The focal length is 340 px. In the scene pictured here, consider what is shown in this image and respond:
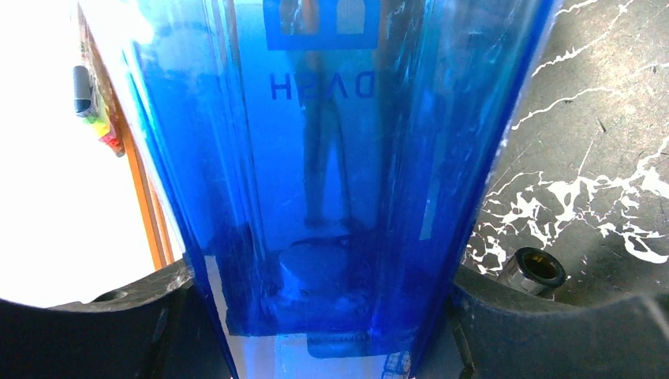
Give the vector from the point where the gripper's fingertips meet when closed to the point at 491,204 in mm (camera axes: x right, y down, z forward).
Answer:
(143, -8, 144)

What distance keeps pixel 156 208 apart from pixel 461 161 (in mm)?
373

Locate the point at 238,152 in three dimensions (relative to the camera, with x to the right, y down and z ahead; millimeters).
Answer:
(-16, -7, 62)

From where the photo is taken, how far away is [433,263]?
0.08 metres

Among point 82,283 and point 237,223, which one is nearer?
point 237,223

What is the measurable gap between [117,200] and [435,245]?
655mm

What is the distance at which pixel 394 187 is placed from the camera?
6.6cm

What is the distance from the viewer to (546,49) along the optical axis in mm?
226

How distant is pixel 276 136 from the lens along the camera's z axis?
0.198ft

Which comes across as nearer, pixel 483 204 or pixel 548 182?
pixel 548 182

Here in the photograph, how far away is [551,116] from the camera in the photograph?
9.07 inches

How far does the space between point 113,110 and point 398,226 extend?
0.34 meters

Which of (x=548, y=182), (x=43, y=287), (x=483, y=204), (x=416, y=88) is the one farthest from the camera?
(x=43, y=287)

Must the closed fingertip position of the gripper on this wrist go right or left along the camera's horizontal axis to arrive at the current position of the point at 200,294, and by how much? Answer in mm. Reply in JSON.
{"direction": "left", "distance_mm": 27}

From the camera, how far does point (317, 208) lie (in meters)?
0.07

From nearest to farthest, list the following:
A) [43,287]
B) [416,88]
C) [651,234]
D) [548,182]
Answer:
[416,88], [651,234], [548,182], [43,287]

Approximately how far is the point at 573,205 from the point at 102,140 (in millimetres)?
387

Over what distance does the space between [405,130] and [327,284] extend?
0.04 metres

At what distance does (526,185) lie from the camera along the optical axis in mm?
258

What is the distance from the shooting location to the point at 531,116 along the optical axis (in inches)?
9.62

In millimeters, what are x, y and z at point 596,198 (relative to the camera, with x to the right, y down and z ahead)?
(169, 4, 213)

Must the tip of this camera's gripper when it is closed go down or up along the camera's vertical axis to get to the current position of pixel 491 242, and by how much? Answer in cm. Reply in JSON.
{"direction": "down", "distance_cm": 2.7}

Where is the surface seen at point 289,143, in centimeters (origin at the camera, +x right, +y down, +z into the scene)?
(-0.7, -0.9, 6.1)

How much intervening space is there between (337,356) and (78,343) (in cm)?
7.2

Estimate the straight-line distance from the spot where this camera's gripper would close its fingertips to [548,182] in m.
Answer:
0.18

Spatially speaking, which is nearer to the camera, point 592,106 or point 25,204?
point 592,106

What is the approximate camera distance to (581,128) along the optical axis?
0.21 m
